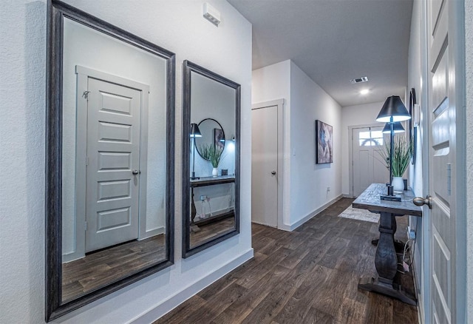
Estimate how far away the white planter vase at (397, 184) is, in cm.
246.6
